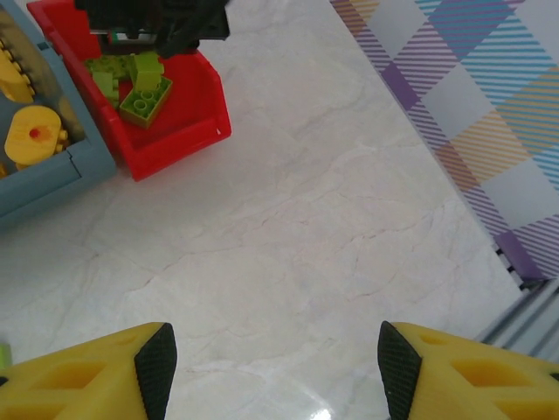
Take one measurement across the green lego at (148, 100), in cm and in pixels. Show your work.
Physical span ~ 3.4 cm
Opposite edges: (133, 90), (160, 108)
Apparent span = sqrt((160 - 133)**2 + (108 - 90)**2) = 32 px
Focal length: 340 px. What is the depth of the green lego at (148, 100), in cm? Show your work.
Depth = focal length * physical span / apparent span = 340 * 3.4 / 32 = 36.1 cm
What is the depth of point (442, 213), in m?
0.49
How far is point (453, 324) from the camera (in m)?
0.43
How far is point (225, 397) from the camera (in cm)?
31.5
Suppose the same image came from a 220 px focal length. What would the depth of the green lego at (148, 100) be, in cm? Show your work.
Depth = focal length * physical span / apparent span = 220 * 3.4 / 32 = 23.4 cm
